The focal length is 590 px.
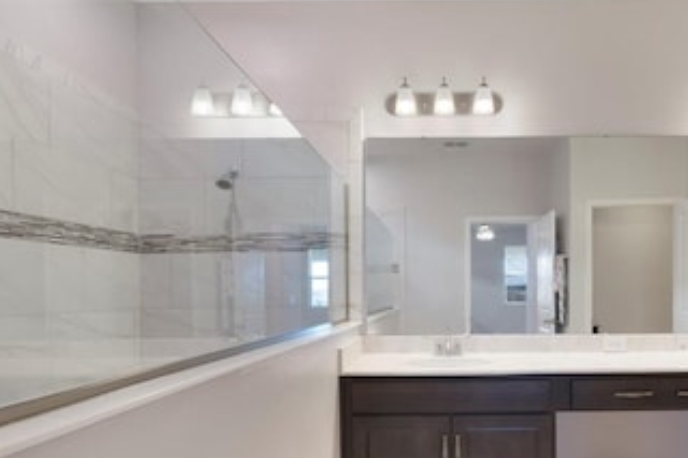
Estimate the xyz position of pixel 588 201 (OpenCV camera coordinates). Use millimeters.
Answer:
(1201, -140, 2747)

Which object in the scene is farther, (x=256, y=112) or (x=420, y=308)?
(x=420, y=308)

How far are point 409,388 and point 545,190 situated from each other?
1.22 meters

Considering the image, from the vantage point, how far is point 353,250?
287cm

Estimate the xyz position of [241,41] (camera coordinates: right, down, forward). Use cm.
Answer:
(-45, -87, 308)

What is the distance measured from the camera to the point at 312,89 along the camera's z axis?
118 inches

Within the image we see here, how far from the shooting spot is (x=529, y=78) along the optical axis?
2.83 metres

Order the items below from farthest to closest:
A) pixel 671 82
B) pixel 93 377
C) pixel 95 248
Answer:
pixel 671 82 > pixel 95 248 > pixel 93 377

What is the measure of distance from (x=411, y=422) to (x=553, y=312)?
3.10ft

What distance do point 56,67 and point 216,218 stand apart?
0.64m

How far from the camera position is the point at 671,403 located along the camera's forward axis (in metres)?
2.11

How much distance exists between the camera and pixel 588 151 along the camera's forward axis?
276cm

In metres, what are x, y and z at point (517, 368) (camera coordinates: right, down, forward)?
(0.73, 0.58, 2.32)

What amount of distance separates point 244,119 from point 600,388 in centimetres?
173

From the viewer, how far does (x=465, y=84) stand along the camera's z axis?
2.88m

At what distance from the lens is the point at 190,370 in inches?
47.0

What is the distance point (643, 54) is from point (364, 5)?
1.36 meters

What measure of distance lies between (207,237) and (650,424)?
7.28ft

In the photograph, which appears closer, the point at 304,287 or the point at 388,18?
the point at 304,287

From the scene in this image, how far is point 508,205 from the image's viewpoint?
2866 mm

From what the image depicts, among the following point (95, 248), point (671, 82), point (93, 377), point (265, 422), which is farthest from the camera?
point (671, 82)

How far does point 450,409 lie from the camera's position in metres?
2.28
